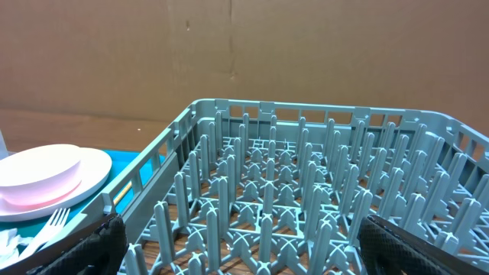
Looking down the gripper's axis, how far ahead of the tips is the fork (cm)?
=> 18.5 centimetres
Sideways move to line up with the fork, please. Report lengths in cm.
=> left by 25.0 centimetres
